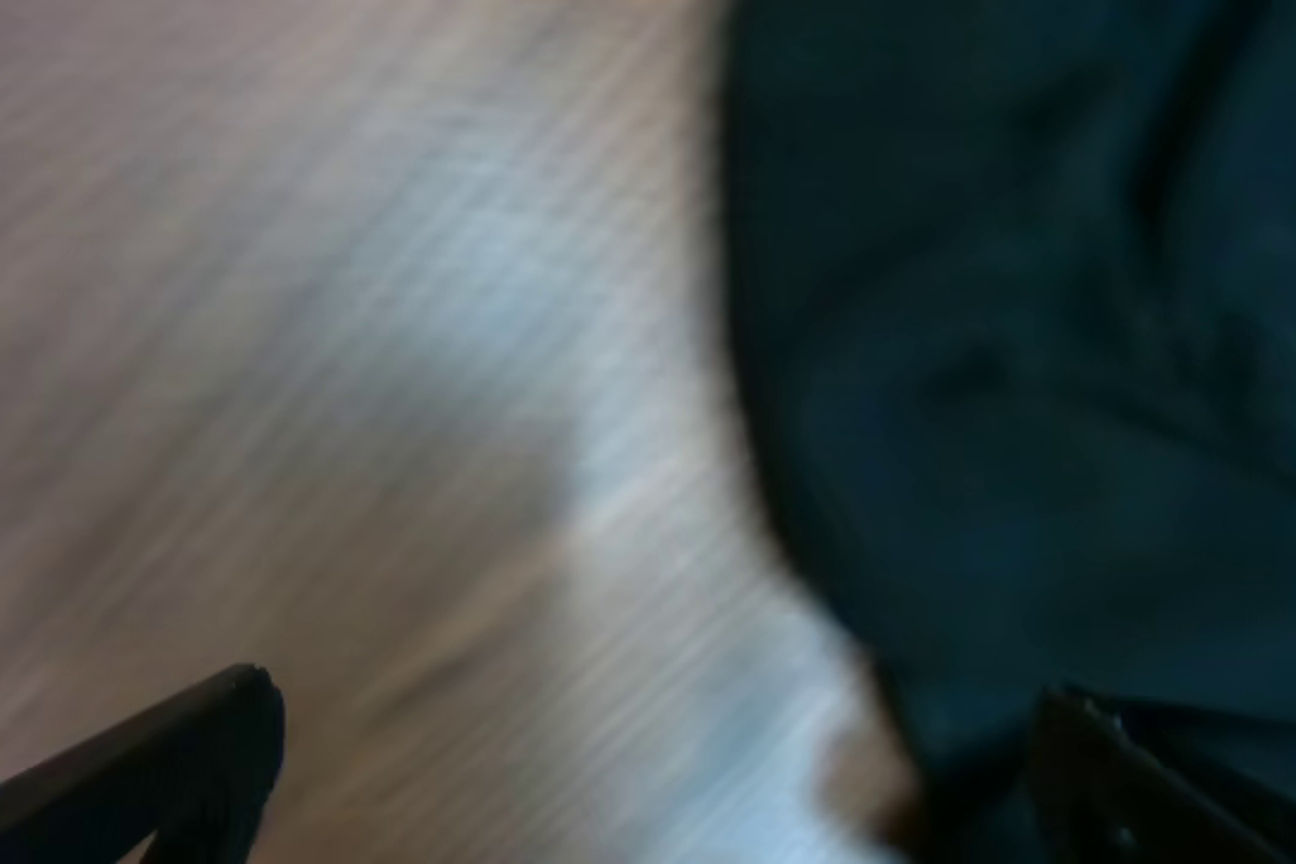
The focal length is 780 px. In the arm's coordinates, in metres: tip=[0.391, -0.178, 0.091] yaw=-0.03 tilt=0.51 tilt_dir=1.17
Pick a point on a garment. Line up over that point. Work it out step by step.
Garment: at (1076, 195)
Spot straight below the gripper: (575, 578)
Gap right in the image: about 0.137 m
Gap up in the image: about 0.104 m
Image right, in the arm's axes = (cos(yaw), sin(yaw)) = (cos(-0.03), sin(-0.03)) = (1.000, -0.030)
Image up, in the arm's axes = (-sin(yaw), cos(yaw)) = (0.030, 1.000)
Move = gap right * image right + gap up * image up = 0.137 * (1.000, -0.030) + 0.104 * (0.030, 1.000) = (0.140, 0.100) m
Target = tip + move = (0.391, -0.178) + (0.140, 0.100) = (0.531, -0.078) m
Distance to move = sqrt(0.140^2 + 0.100^2) = 0.172 m
Lined up before moving (within 0.02 m)? 0.172 >= 0.02, so no
